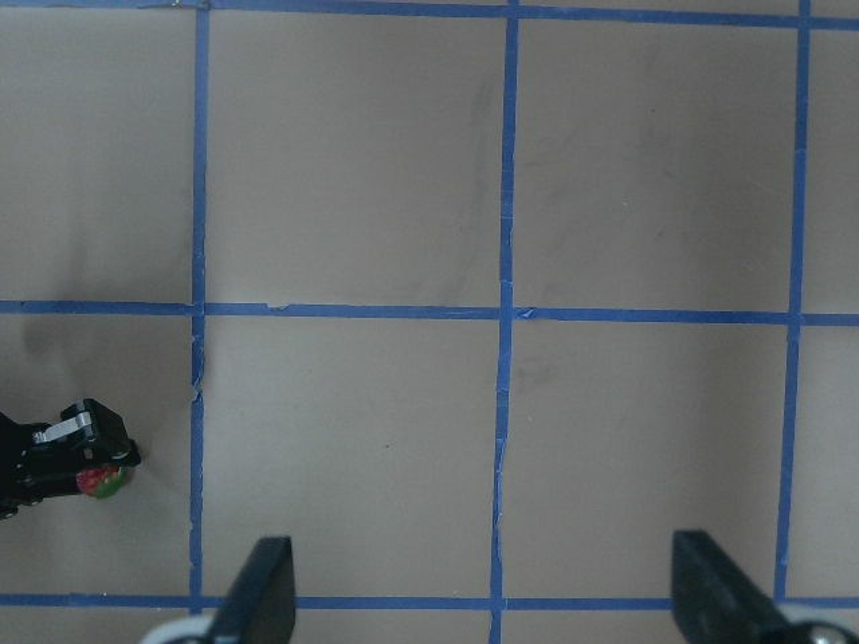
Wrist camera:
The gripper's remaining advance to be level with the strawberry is 11.8 inches.
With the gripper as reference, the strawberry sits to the left.
